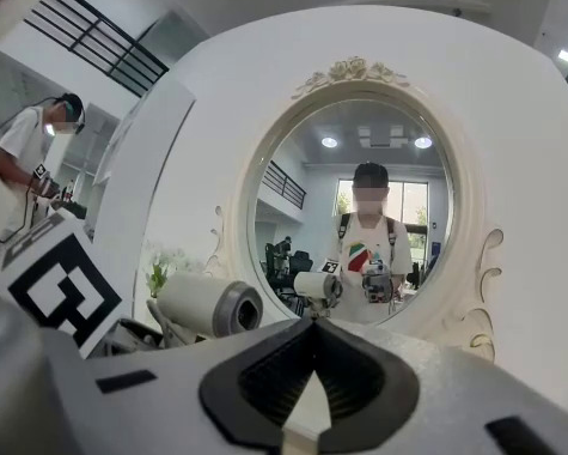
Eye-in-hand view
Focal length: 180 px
(1) Can you tell how far the dryer at <212, 309> is from the camera? Round it. Answer in a sentence.
Solution: The dryer at <212, 309> is at a depth of 16 cm.
(2) Looking at this photo, what's the depth of the spot at pixel <294, 64>? Round it. Answer in a sentence.
Solution: The depth of the spot at pixel <294, 64> is 51 cm.
(3) Which is nearer to the camera, would you say: the spot at pixel <433, 85> or the spot at pixel <376, 355>? Answer in a sentence.
Solution: Looking at the spot at pixel <433, 85> and the spot at pixel <376, 355>, what sits nearer the lens is the spot at pixel <376, 355>.
(4) camera to the spot at pixel <355, 99> distance pls
Round it. Answer in a sentence.
Solution: The spot at pixel <355, 99> lies at roughly 40 cm from the camera.
